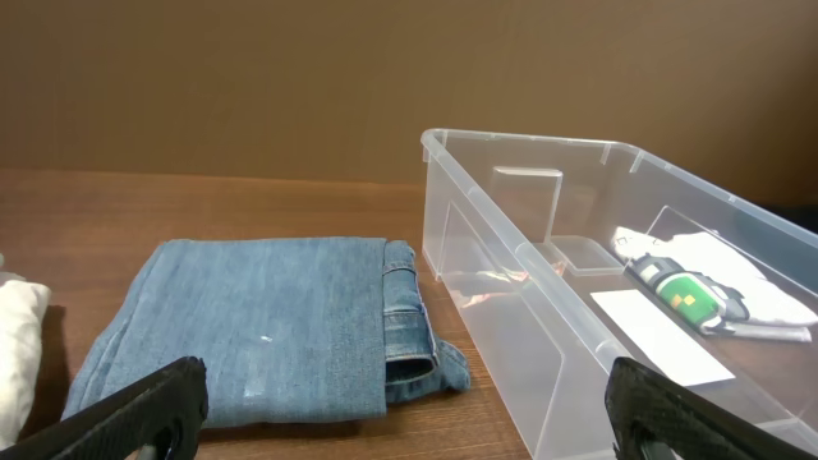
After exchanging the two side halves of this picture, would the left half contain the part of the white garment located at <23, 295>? no
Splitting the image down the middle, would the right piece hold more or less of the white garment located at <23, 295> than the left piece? less
